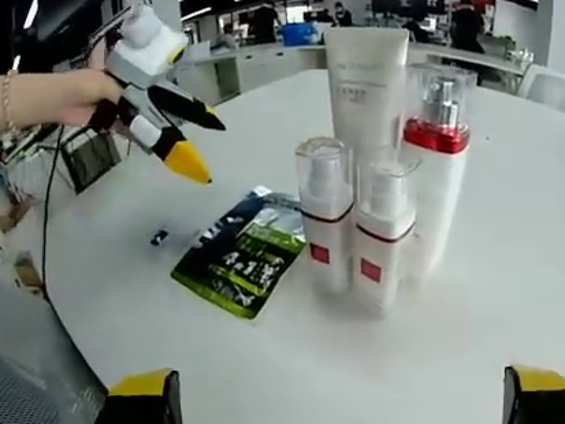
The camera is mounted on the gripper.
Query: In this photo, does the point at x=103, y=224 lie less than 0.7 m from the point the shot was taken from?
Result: Yep.
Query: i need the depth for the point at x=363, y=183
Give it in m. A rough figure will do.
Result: Around 0.15 m.
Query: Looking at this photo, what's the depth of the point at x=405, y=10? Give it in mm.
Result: Around 3720 mm.
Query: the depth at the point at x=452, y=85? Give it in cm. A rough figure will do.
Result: Around 13 cm.
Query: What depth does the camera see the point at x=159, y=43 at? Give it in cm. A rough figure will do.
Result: Around 24 cm.
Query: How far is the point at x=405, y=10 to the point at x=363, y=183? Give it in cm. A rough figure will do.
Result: Around 531 cm.
